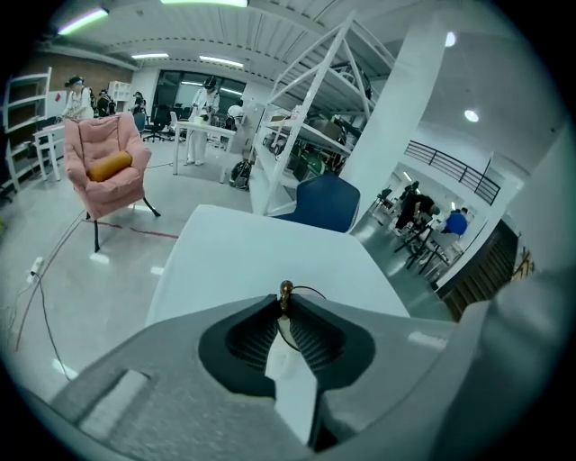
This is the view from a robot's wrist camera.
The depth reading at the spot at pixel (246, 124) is 163.6 inches.
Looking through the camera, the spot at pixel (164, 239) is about 35.5 inches away.
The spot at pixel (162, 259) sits 30.7 inches from the camera.
